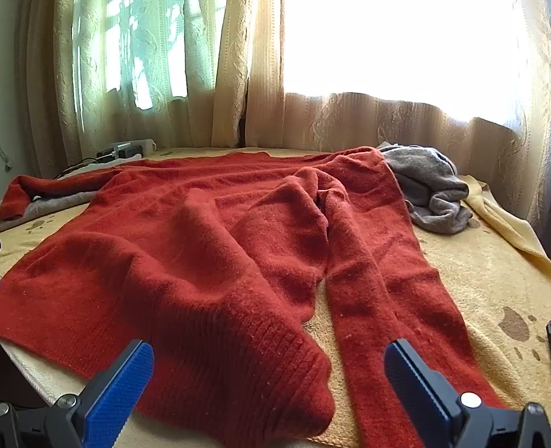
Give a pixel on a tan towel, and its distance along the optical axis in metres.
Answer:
(475,279), 0.221 metres

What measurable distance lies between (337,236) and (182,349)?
17.1 cm

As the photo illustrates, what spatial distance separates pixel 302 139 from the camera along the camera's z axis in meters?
0.667

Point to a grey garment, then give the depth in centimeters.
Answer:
[430,189], 35.9 centimeters

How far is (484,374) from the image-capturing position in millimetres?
123

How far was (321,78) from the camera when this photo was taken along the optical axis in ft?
1.924

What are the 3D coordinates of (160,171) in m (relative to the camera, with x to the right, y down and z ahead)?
(-0.209, -0.101, 0.473)

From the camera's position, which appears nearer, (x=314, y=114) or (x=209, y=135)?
(x=314, y=114)

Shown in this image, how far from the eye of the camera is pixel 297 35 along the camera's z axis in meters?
0.545

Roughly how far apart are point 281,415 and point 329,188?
29.1cm

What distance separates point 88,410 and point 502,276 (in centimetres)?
34.9

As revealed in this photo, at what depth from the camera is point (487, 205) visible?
0.377m

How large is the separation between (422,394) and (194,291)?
13.8 cm

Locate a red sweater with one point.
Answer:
[228,261]

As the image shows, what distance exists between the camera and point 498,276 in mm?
224

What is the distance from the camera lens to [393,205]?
1.080ft

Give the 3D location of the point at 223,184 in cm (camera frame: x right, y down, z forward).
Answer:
(-8.0, -6.3, 42.3)

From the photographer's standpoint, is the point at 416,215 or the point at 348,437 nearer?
the point at 348,437

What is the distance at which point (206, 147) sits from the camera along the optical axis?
767mm

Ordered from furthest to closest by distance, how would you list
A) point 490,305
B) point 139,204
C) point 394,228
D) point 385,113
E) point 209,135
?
point 209,135
point 385,113
point 139,204
point 394,228
point 490,305
